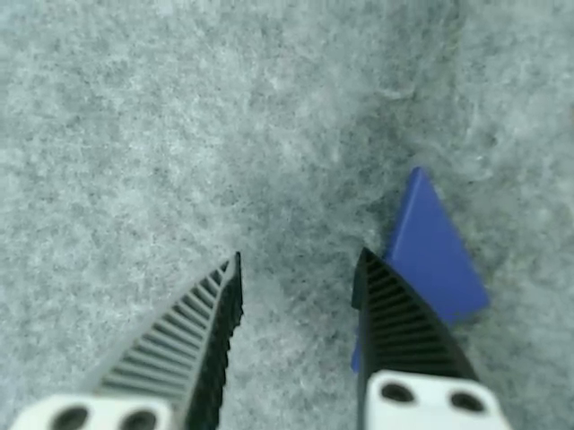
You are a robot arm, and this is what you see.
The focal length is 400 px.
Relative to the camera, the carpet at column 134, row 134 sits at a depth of 0.139 m.
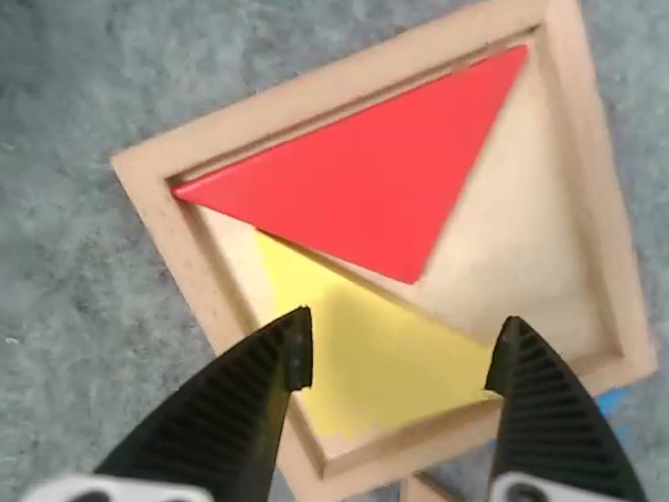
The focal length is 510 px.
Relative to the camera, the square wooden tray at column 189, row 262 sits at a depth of 0.135 m.
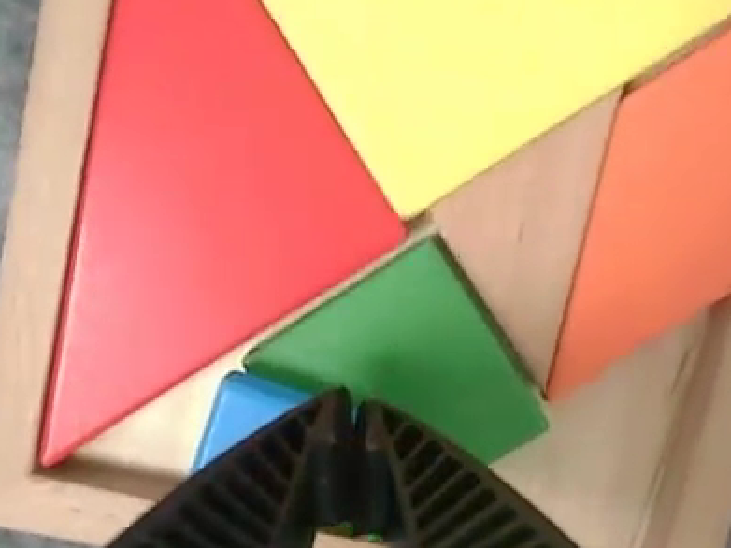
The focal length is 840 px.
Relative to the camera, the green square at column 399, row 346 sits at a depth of 0.130 m.
